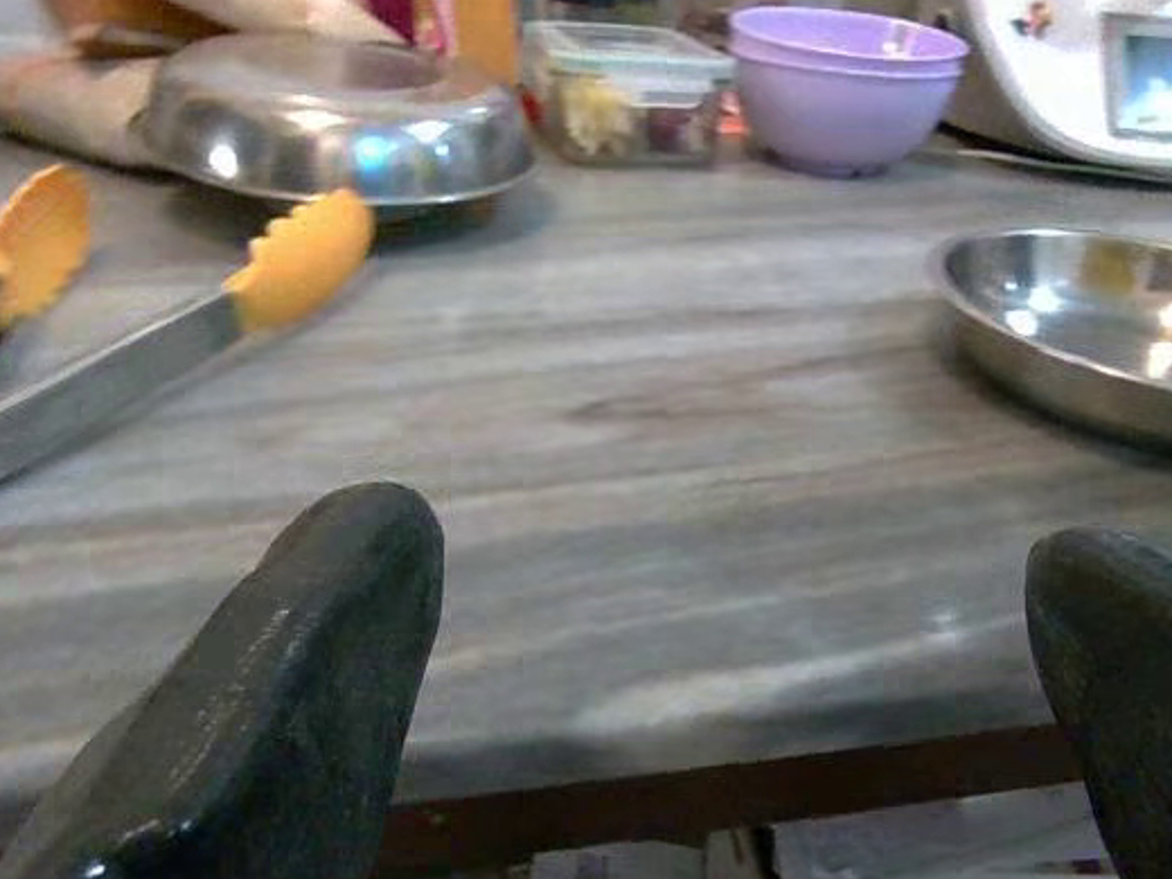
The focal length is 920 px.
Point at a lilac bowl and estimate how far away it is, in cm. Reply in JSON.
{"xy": [835, 122], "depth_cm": 51.7}
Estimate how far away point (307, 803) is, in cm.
6.7
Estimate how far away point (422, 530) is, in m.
0.095
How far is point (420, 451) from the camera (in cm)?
25.1
